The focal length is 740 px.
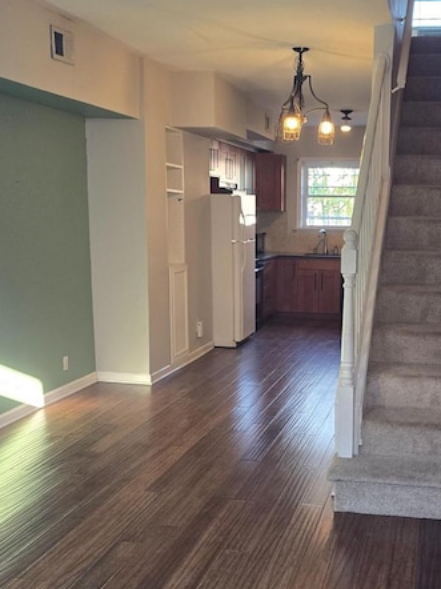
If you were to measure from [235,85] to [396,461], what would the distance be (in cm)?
451

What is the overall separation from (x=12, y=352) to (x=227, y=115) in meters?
3.01

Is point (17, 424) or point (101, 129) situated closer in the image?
point (17, 424)

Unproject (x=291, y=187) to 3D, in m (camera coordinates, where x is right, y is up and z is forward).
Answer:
(0.98, 1.45, 10.24)

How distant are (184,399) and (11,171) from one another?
203 cm

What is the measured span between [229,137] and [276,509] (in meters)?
4.89

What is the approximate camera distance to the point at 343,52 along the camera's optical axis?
547cm

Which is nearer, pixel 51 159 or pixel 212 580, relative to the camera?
pixel 212 580

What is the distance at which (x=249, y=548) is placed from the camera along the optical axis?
3.16 metres

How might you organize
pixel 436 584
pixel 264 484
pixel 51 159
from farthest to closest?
pixel 51 159 > pixel 264 484 > pixel 436 584

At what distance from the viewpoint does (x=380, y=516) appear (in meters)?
3.45

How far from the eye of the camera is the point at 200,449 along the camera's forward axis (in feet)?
14.8

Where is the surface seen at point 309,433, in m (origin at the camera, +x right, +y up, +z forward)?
(0.59, -0.92, 4.77)

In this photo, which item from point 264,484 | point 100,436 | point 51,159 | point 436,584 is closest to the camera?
point 436,584

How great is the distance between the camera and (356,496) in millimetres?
3482

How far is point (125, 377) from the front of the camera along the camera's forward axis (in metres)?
6.30

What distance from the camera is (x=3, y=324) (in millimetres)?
5074

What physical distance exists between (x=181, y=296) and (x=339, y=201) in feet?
13.1

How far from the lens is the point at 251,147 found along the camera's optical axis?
9.07 metres

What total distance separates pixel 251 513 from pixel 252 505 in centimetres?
10

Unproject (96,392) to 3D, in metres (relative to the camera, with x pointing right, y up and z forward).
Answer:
(-0.98, -0.79, 6.00)

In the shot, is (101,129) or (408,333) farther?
(101,129)

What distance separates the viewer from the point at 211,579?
9.49 feet
